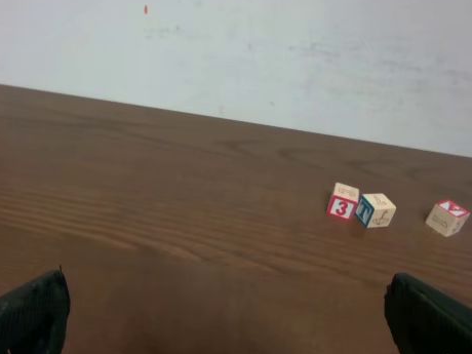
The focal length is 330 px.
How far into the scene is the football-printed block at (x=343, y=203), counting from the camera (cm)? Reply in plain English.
Maybe 38.9 cm.
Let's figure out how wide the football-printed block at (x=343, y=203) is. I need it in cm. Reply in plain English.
About 2.9 cm.
